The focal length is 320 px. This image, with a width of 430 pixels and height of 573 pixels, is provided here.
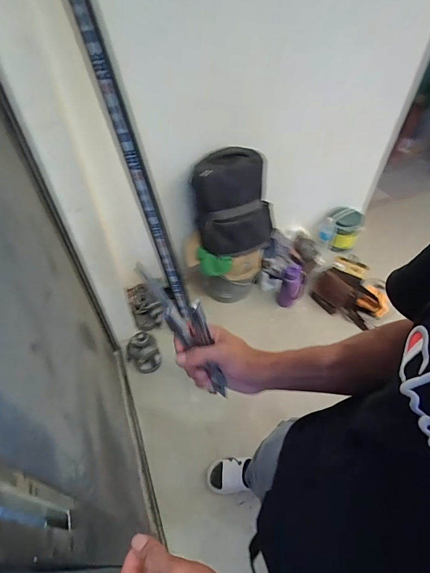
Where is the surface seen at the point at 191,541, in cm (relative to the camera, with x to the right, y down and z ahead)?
(-7.3, 80.5, 102.2)

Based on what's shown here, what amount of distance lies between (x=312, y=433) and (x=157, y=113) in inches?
41.82

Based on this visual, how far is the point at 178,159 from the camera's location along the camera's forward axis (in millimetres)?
1384

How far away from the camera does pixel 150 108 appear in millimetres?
1057

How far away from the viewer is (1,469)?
10.47 inches

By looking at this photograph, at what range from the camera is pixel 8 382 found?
0.35m

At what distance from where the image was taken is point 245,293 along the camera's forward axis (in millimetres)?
1696

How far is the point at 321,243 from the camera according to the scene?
1.91 meters

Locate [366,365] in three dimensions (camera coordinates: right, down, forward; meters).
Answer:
(0.190, 0.100, 0.406)

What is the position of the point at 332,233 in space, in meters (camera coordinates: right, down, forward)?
(0.677, -0.306, 1.873)

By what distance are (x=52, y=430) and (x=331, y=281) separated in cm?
144.5

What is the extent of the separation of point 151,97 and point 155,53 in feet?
0.78

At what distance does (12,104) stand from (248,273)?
1.05 m

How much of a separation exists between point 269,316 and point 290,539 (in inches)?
55.64

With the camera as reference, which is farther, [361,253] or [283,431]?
[361,253]

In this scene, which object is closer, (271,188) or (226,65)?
(226,65)

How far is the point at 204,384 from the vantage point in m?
0.44

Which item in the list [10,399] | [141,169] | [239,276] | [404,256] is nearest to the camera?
[10,399]

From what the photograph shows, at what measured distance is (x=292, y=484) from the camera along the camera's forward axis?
0.33 m

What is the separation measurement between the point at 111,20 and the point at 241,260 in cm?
95.7

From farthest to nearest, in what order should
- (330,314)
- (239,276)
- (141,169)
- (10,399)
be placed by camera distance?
(330,314) → (239,276) → (141,169) → (10,399)

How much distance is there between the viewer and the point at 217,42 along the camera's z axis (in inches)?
24.58

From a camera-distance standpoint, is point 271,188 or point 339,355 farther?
point 271,188
